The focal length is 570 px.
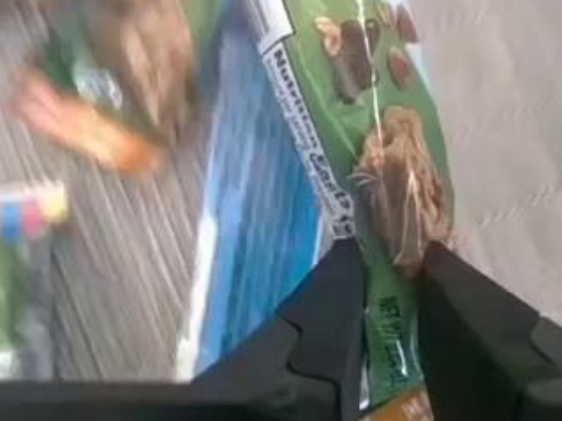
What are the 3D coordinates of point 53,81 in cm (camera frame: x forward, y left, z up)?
(12.9, 5.0, 2.9)

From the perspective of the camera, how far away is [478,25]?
0.151m

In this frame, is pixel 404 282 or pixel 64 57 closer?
pixel 404 282

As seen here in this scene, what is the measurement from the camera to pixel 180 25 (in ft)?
0.422

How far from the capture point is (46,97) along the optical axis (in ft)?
0.425

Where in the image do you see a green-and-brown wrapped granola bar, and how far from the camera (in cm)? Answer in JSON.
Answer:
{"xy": [358, 99], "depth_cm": 10.4}

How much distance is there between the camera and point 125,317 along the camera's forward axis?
13.9 centimetres

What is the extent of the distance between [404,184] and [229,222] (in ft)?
0.135

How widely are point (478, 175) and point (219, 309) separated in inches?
3.02

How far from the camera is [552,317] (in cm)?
15.0

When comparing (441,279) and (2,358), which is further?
(2,358)

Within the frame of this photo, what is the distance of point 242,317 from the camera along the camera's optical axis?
0.409 ft

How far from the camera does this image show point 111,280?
139 mm

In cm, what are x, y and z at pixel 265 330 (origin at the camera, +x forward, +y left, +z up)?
(7.2, 0.2, -1.5)

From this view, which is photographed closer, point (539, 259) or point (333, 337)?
point (333, 337)

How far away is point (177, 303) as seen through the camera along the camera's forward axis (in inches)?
5.51

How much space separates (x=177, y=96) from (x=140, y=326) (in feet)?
0.180
